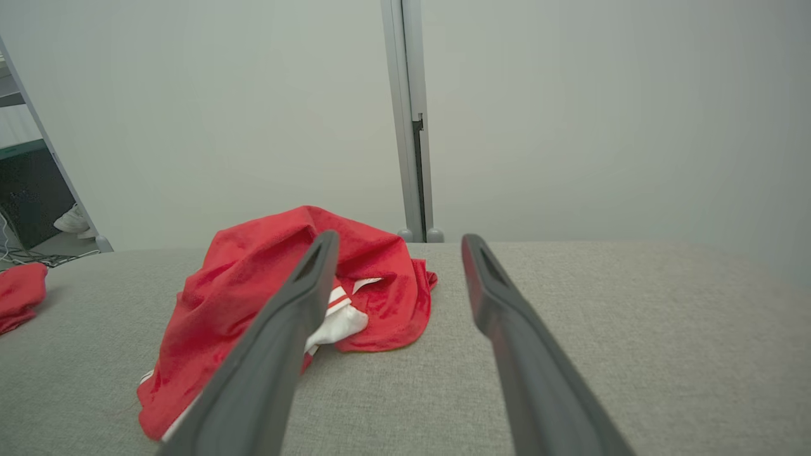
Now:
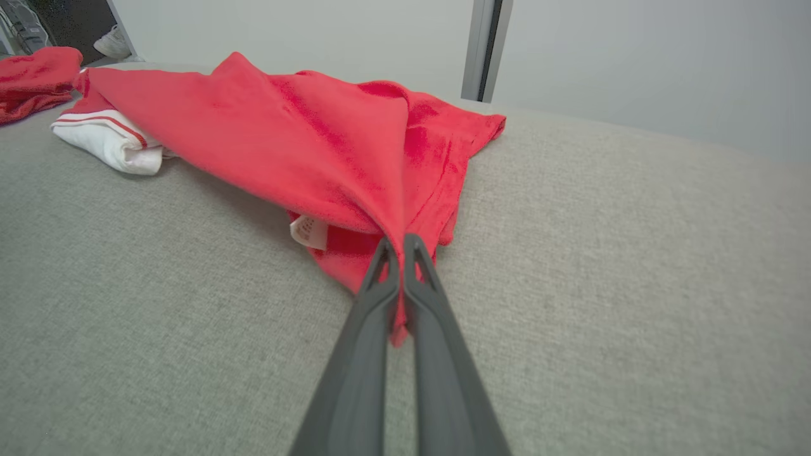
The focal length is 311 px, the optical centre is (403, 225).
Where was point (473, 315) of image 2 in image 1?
out of view
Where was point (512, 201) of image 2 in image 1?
[450, 358]
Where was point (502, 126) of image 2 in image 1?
[433, 279]
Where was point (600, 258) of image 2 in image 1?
hidden
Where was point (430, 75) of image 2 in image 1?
[376, 214]
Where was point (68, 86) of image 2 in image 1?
[33, 303]
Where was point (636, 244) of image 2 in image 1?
hidden
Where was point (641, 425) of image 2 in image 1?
out of view
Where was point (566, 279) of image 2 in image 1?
[504, 437]
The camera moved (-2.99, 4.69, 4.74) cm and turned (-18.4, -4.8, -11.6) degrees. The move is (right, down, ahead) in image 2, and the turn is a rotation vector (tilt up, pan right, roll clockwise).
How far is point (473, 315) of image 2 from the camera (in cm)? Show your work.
In image 1: out of view, so can't triangulate
Depth ~ 15.0 cm
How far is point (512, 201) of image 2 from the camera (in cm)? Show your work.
In image 1: (450, 358)
Lens distortion: small
Corrected for the turn = (450, 358) rotated by (18.4, 4.8, 11.6) degrees = (456, 261)
Disparity in y = 261 - 201 = 60 px
Pixels from centre = 261 - 225 = 36 px
Depth = (focal length * move down - pixels from centre * move ahead) / disparity = (311 * 4.69 - 36 * 4.74) / 60 = (1458.59 - 170.64) / 60 = 1287.95 / 60 = 21.5 cm
